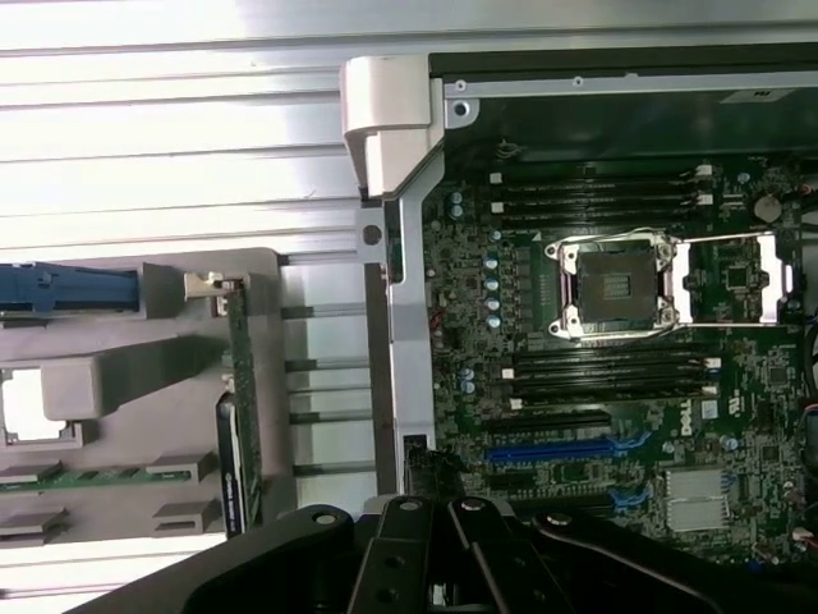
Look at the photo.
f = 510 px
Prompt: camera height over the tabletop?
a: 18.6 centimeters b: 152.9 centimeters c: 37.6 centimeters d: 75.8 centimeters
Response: c

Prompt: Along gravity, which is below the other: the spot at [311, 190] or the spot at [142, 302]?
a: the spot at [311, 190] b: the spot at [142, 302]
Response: a

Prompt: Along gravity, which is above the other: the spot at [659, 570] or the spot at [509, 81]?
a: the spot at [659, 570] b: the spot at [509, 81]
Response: a

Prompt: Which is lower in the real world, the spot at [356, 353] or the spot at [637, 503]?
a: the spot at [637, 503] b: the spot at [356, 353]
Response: b

